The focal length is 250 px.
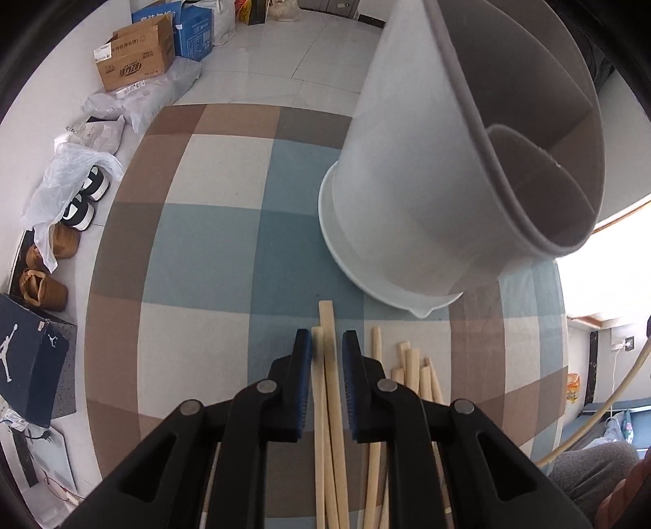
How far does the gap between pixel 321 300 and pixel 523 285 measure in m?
0.197

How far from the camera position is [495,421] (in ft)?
0.466

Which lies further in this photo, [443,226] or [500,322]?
[500,322]

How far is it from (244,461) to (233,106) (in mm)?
226

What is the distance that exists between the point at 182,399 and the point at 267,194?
130 mm

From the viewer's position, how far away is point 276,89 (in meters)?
0.741

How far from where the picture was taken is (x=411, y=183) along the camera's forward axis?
6.5cm

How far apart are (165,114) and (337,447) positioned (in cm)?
27.2

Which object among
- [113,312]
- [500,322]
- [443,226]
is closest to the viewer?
[443,226]

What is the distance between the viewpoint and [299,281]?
0.455 feet

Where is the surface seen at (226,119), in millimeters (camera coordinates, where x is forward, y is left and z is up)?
(157, 77, 124)

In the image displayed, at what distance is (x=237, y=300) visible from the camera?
128 millimetres

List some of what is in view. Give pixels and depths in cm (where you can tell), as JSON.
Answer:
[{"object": "white saucer", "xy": [338, 252], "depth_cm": 12.9}, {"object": "checked tablecloth", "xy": [195, 228], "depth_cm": 13.1}, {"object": "gray utensil holder", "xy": [428, 162], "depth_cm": 5.5}, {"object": "cardboard box", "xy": [135, 62]}, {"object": "dark blue shoe box", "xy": [29, 358]}]

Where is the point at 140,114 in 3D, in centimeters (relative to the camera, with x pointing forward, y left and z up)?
(49.9, 57.8, 51.1)

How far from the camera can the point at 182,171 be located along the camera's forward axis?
13.8 centimetres

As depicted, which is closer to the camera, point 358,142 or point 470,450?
point 470,450

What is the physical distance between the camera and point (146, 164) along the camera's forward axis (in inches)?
5.22

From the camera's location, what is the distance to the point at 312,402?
123mm
